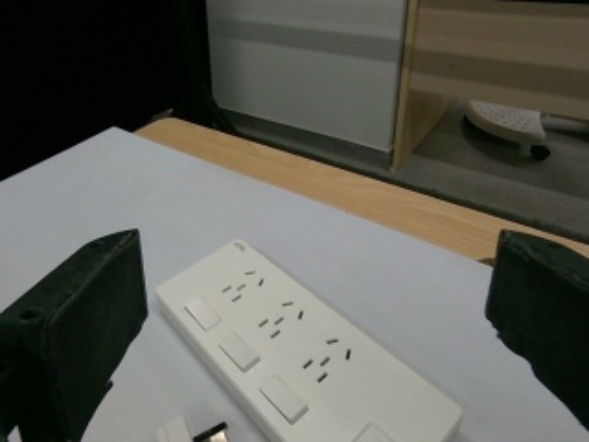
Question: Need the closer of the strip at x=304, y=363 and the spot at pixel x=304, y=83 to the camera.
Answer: The closer one is the strip at x=304, y=363.

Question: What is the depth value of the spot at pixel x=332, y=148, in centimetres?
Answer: 171.6 centimetres.

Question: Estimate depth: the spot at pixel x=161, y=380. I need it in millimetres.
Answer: 275 millimetres.

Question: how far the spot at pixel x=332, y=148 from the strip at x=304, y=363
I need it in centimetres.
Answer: It comes to 152.5 centimetres.

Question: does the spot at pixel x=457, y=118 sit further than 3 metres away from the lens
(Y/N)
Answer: N

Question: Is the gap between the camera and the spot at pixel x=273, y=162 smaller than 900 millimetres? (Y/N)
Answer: Y

